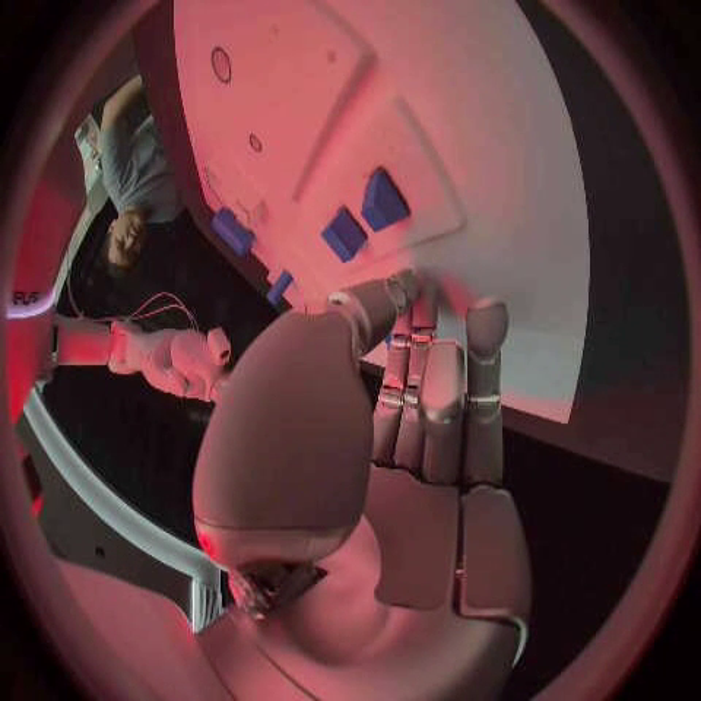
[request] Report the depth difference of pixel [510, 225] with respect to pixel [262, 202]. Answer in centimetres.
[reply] -10.0 centimetres
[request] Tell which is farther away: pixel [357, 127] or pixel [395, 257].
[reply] pixel [395, 257]
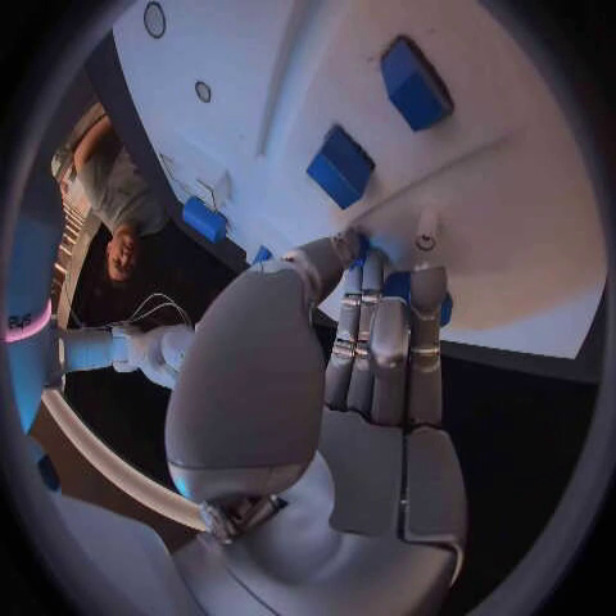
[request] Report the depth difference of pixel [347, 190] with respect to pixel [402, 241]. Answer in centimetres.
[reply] -3.5 centimetres
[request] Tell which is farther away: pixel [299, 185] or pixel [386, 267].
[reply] pixel [386, 267]
